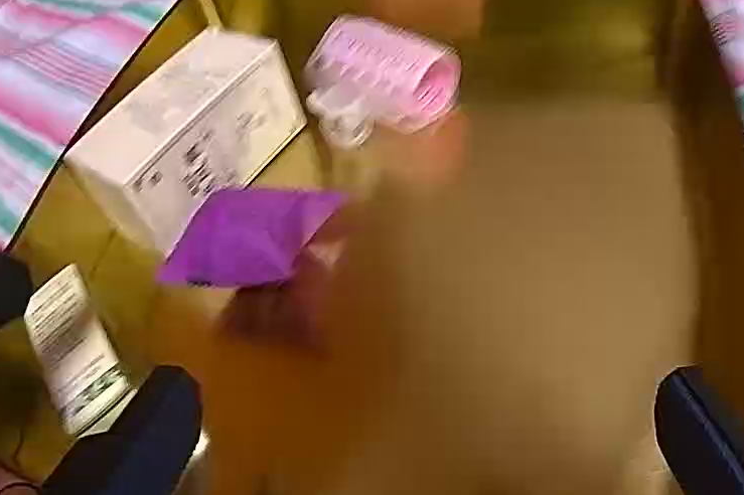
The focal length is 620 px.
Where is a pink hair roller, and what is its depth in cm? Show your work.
Location: (388, 79)
Opposite edges: (305, 65), (448, 115)
Span in the image = √((448 - 305)² + (115 - 65)²) = 151 px
Physical span ≈ 7.3 cm
Distance from the camera = focal length · physical span / span in the image = 620 · 7.3 / 151 = 30.0 cm
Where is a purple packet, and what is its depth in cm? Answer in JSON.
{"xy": [252, 241], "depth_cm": 21.4}
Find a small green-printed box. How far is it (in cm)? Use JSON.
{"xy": [70, 348], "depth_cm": 19.5}
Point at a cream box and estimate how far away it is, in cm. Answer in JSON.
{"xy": [187, 131], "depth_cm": 23.8}
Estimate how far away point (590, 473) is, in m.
0.182
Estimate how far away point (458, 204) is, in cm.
26.0
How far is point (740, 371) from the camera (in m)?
0.180
